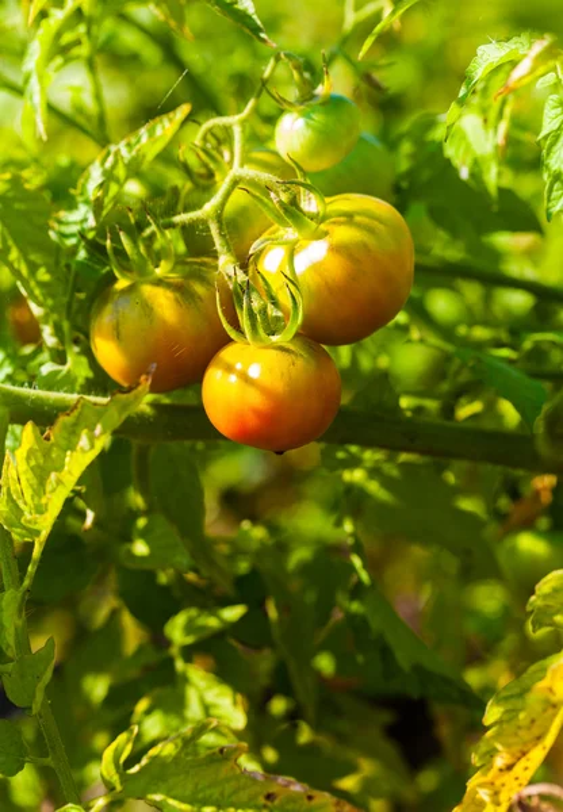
**Tell me if the green unripe tomato at (318, 133) is wider than 6.5cm.
[1] Yes
[2] No**
2

**width of the tomato at (347, 269)?
[1] 5.3cm
[2] 3.1cm**
1

**I need the actual distance from the green leaf at (214, 780) to the tomato at (347, 269), not the on-screen one.
[1] 18.5cm
[2] 12.4cm
[3] 27.7cm
[4] 41.4cm**
1

